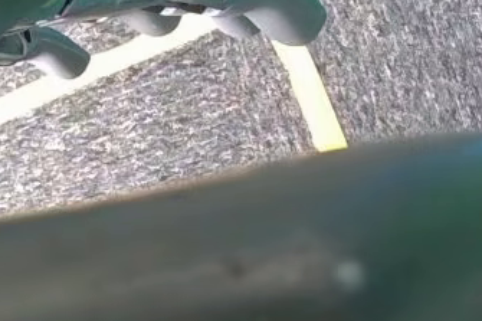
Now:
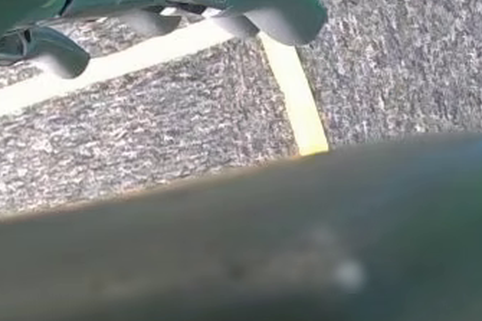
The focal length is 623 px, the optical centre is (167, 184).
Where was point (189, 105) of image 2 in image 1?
[195, 92]
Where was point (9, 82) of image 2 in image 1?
[17, 86]
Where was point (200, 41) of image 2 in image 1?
[201, 29]
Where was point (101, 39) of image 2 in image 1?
[103, 34]
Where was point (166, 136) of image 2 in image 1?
[175, 124]
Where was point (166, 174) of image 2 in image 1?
[178, 163]
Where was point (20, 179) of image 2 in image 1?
[37, 179]
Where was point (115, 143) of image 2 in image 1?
[126, 135]
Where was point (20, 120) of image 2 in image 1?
[32, 121]
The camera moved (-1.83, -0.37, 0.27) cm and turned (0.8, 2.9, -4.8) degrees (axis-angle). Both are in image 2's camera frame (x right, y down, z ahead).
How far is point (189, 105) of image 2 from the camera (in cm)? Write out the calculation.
Same point in image 1: (195, 92)
Lens distortion: small
Without the rotation = (195, 92) rotated by (-0.8, -2.9, 4.8) degrees = (171, 102)
Disparity in x = 171 - 189 = -18 px
Pixels from centre = 171 - 167 = 4 px
Depth = (focal length * move right - pixels from centre * move ahead) / disparity = (623 * (-1.83) - 4 * 0.27) / (-18) = (-1140.09 - 1.08) / (-18) = -1141.17 / (-18) = 63.4 cm
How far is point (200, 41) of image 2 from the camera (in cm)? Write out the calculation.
Same point in image 1: (201, 29)
Lens distortion: small
Without the rotation = (201, 29) rotated by (-0.8, -2.9, 4.8) degrees = (182, 41)
Disparity in x = 182 - 200 = -18 px
Pixels from centre = 182 - 167 = 15 px
Depth = (focal length * move right - pixels from centre * move ahead) / disparity = (623 * (-1.83) - 15 * 0.27) / (-18) = (-1140.09 - 4.05) / (-18) = -1144.14 / (-18) = 63.6 cm
